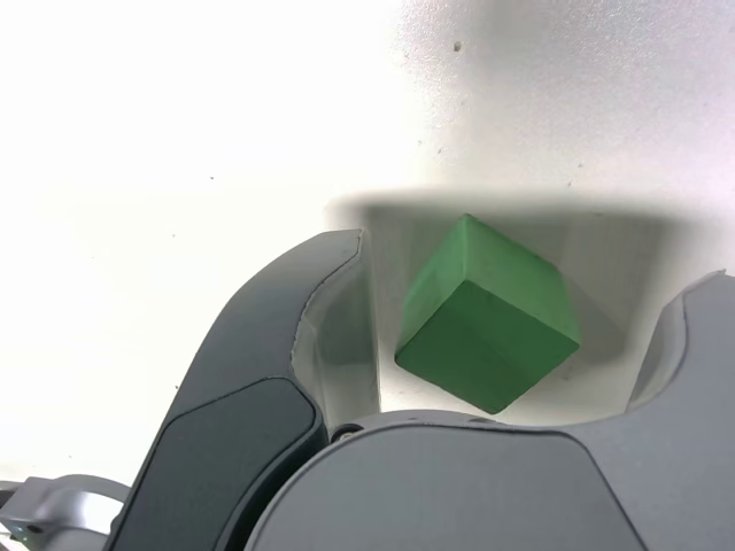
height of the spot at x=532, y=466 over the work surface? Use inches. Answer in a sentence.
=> Its height is 4.2 inches.
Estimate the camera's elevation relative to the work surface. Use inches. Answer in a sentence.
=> It's 5.6 inches up.
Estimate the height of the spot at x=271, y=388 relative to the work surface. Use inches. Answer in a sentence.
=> It's 3.7 inches up.
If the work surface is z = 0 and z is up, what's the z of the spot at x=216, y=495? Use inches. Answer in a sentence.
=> It's 4.4 inches up.
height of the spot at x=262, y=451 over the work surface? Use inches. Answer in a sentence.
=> It's 4.2 inches up.
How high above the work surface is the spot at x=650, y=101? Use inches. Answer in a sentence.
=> Its height is 0.0 inches.
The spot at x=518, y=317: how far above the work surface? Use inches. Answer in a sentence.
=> It's 1.5 inches up.
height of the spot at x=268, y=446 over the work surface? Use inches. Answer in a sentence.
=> It's 4.1 inches up.
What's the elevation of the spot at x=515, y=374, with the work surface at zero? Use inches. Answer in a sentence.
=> It's 1.6 inches up.
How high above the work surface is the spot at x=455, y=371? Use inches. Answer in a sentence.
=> It's 1.6 inches up.
